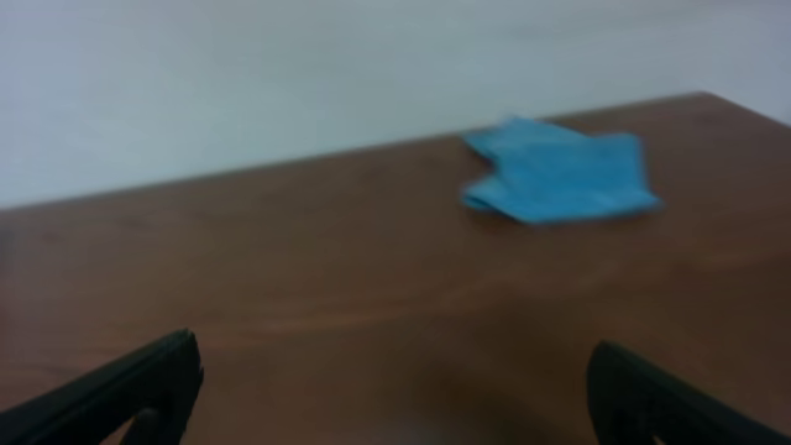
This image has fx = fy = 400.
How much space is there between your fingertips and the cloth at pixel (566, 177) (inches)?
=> About 16.3in
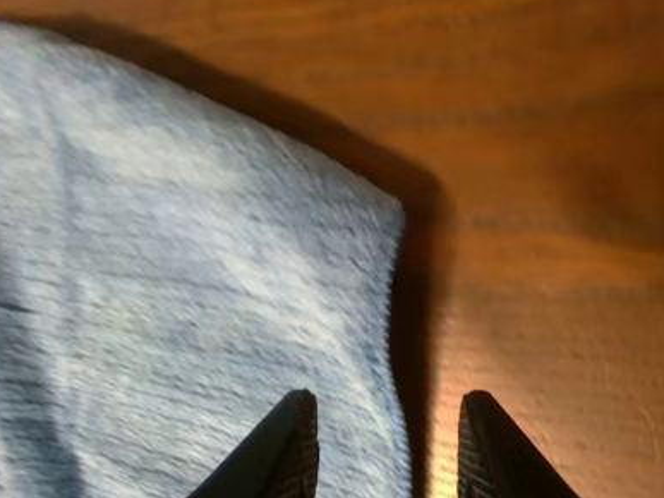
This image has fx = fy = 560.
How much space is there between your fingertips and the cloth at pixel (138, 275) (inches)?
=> About 5.7in
